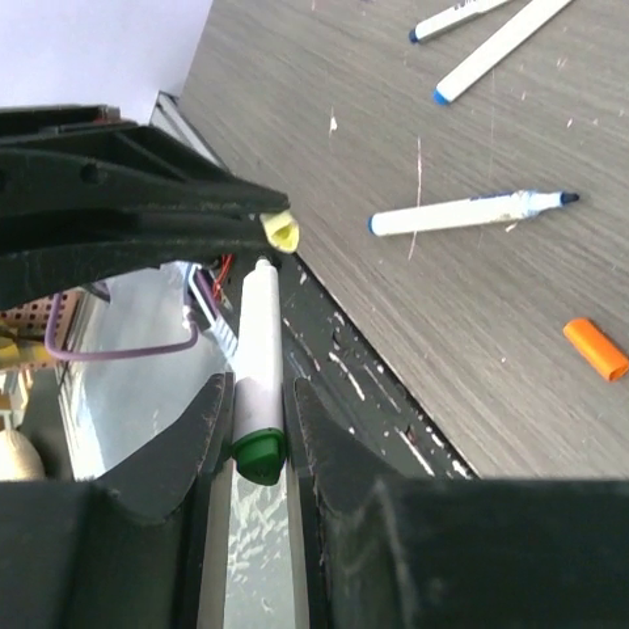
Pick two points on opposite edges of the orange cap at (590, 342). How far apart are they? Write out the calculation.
True size ≈ 3.2 cm
Opposite edges: (570, 322), (623, 375)
Apparent size = √((623 - 570)² + (375 - 322)²) = 75 px
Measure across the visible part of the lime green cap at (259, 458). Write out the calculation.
True size ≈ 1.1 cm
Opposite edges: (259, 431), (259, 484)
Apparent size = 484 - 431 = 53 px
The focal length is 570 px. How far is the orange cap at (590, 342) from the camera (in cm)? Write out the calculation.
Distance from the camera = focal length · true size / apparent size = 570 · 3.2 / 75 = 24.3 cm
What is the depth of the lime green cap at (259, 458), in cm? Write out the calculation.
Distance from the camera = focal length · true size / apparent size = 570 · 1.1 / 53 = 11.8 cm
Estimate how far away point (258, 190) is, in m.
0.237
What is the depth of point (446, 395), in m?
0.330
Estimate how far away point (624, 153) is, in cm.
25.9
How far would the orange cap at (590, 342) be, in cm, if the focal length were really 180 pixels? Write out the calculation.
Distance from the camera = focal length · true size / apparent size = 180 · 3.2 / 75 = 7.7 cm
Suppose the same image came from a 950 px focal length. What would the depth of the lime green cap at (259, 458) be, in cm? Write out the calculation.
Distance from the camera = focal length · true size / apparent size = 950 · 1.1 / 53 = 19.7 cm
